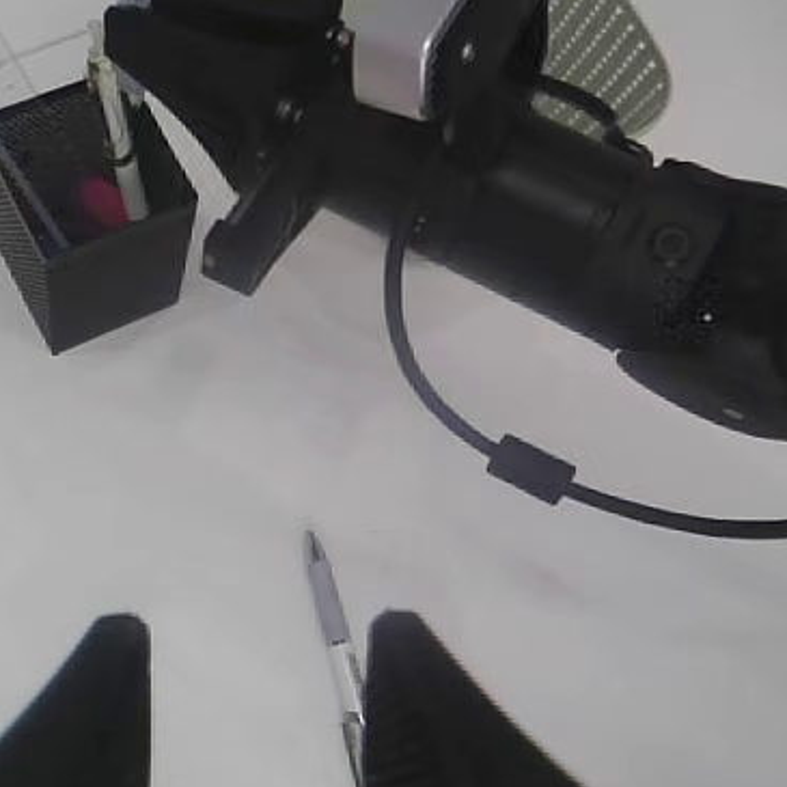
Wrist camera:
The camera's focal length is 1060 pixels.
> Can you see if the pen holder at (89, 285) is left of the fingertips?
yep
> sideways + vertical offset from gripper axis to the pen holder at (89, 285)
left by 7.3 cm; down by 4.5 cm
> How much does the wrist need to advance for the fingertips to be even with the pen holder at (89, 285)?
36.2 cm
